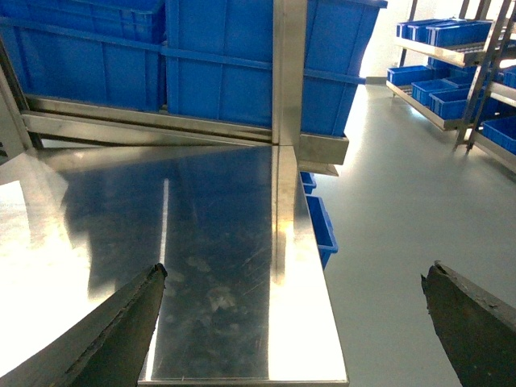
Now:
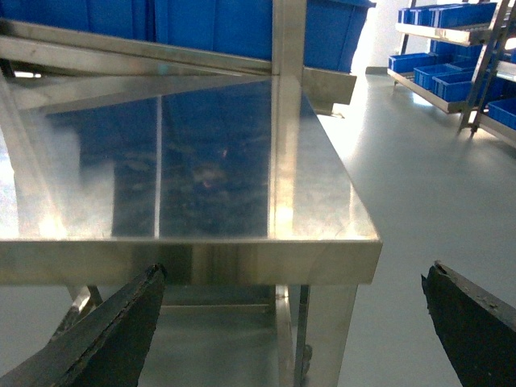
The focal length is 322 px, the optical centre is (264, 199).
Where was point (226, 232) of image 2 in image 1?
[237, 371]
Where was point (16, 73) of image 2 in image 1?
[43, 142]
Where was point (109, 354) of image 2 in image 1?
on the gripper
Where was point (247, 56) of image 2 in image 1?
[250, 122]
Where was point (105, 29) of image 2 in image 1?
[120, 97]
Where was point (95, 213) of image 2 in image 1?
hidden
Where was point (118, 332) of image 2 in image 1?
on the gripper
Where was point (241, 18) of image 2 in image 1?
[244, 92]
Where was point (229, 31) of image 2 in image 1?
[233, 102]
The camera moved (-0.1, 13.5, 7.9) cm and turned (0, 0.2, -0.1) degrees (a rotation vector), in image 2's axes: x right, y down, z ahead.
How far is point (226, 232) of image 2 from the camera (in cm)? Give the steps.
Match in image 1: (237, 371)
Lens distortion: small
With the camera's turn undone = (237, 371) rotated by (0, -0.2, 0.1) degrees = (236, 371)
Shift in y = 371 − 232 = 139 px
Pixels from centre = 371 − 199 = 172 px
Depth = (focal length × move down − pixels from centre × move ahead) ÷ shift = (322 × 13.5 − 172 × 7.9) ÷ 139 = (4347 − 1358.8) ÷ 139 = 2988.2 ÷ 139 = 21.5 cm
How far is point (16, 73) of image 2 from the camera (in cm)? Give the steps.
Match in image 1: (43, 142)
Lens distortion: small
With the camera's turn undone = (43, 142) rotated by (0, -0.2, 0.1) degrees = (41, 141)
Shift in y = 141 − 73 = 68 px
Pixels from centre = 141 − 199 = -58 px
Depth = (focal length × move down − pixels from centre × move ahead) ÷ shift = (322 × 13.5 − (-58) × 7.9) ÷ 68 = (4347 − (-458.2)) ÷ 68 = 4805.2 ÷ 68 = 70.7 cm
